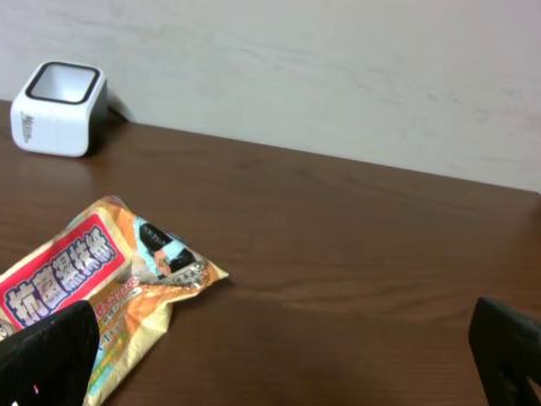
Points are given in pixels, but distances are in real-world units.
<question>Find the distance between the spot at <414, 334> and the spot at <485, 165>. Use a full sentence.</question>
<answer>The distance separating the spot at <414, 334> and the spot at <485, 165> is roughly 386 mm.</answer>
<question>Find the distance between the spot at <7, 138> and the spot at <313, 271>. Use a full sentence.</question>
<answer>The distance separating the spot at <7, 138> and the spot at <313, 271> is roughly 413 mm.</answer>
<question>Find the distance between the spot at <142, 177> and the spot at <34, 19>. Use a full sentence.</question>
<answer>The distance separating the spot at <142, 177> and the spot at <34, 19> is roughly 278 mm.</answer>
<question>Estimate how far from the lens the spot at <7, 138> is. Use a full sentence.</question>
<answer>Looking through the camera, the spot at <7, 138> is about 460 mm away.</answer>
